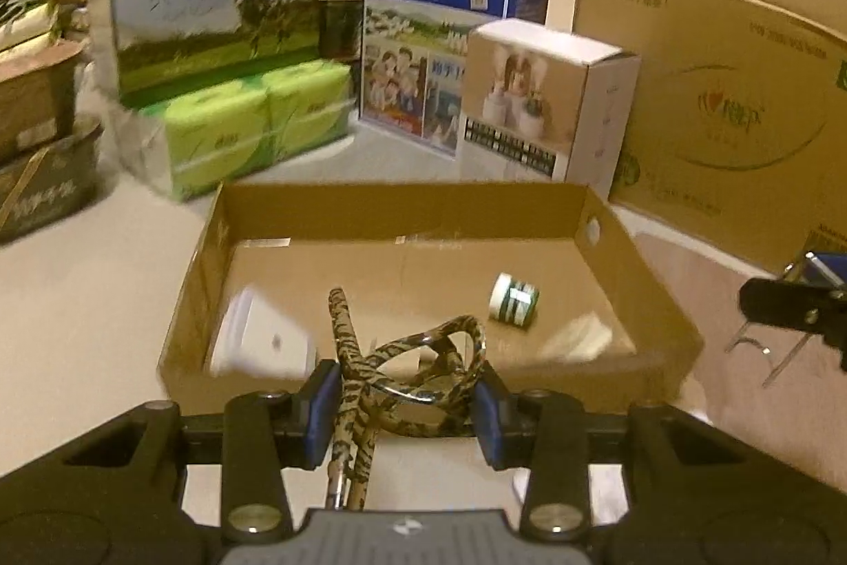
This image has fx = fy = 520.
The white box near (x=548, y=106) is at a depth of 44 cm.
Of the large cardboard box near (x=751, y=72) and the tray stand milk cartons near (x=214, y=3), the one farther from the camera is the tray stand milk cartons.
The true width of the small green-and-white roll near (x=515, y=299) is 4 cm.
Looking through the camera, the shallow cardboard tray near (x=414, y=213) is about 46 cm away.
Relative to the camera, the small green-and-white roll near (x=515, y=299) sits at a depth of 38 cm.
